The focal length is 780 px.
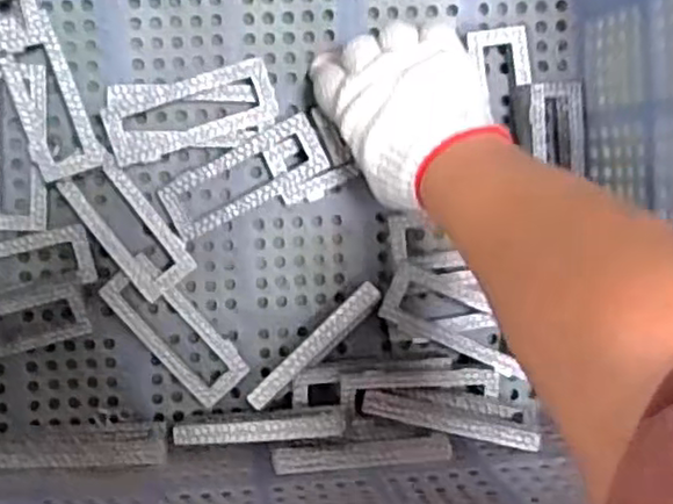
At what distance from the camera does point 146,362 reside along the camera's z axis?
0.54 m

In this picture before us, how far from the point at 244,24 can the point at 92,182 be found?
151mm

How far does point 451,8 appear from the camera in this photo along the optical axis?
0.55m

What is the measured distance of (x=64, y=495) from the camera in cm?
46.2

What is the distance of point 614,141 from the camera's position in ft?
1.77

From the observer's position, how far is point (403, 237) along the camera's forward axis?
0.55 metres

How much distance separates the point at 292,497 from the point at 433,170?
0.673ft

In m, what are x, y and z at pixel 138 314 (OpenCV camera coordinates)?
(-0.139, 0.043, 0.529)

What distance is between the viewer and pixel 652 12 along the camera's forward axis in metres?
0.49

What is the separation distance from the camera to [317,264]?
22.00 inches

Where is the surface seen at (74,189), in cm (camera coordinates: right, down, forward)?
(-17.7, -4.2, 50.5)

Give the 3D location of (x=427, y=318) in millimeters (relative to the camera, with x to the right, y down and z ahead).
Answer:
(60, 46, 556)

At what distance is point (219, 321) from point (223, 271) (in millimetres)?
36

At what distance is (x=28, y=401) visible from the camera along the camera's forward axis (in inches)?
20.81

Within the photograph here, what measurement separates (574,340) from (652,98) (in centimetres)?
25.7

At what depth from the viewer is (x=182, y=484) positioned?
18.66 inches

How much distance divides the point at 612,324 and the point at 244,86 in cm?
32.1

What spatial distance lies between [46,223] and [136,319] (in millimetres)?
90
